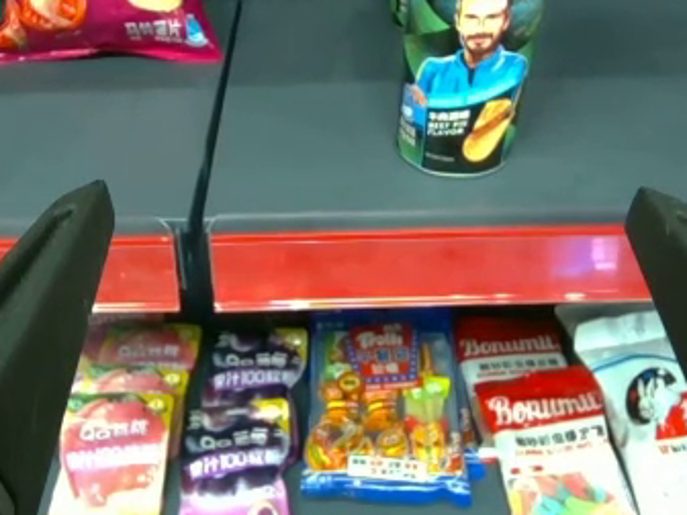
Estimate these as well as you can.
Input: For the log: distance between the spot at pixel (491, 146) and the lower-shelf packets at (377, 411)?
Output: about 38.3 centimeters
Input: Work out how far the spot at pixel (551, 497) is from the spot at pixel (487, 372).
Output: about 13.3 centimeters
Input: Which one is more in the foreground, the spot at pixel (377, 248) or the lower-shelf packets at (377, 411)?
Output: the spot at pixel (377, 248)
